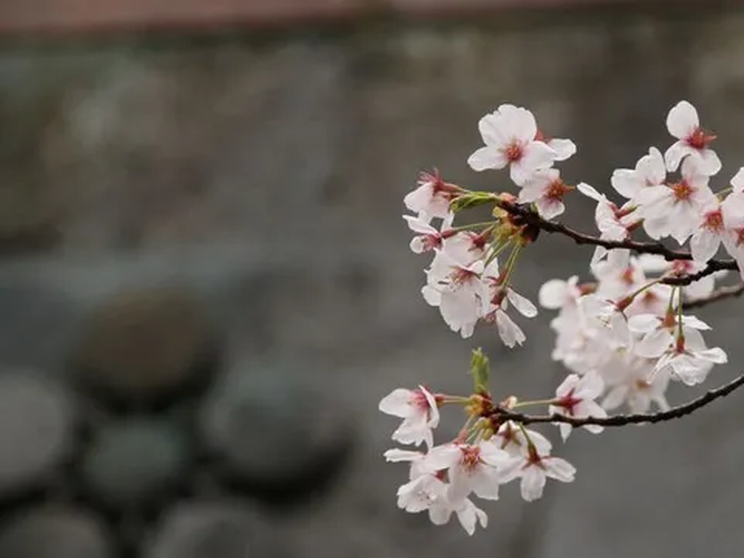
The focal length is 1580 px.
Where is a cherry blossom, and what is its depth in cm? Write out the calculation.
Pixel: (512, 144)
Edges: (478, 122), (549, 166)
Span in pixels = sqrt((549 - 478)^2 + (166 - 122)^2) = 84 px
True span: about 3.4 cm
Distance = focal length * true span / span in pixels = 1580 * 3.4 / 84 = 64.0 cm
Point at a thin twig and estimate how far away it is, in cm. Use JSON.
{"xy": [726, 292], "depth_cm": 77.0}
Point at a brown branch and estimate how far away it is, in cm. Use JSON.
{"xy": [662, 251], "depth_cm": 66.0}
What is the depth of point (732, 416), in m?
1.132
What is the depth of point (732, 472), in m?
1.114
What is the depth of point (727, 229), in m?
0.637
